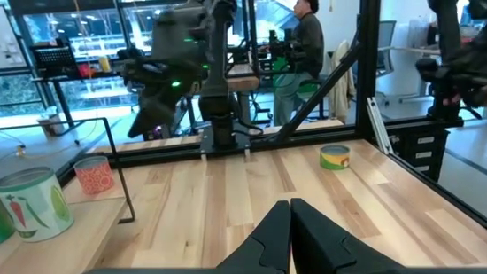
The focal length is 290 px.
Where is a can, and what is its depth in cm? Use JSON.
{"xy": [29, 190], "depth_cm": 34.8}
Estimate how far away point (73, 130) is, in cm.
339.2
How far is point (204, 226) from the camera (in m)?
0.457
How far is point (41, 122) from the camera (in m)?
3.187
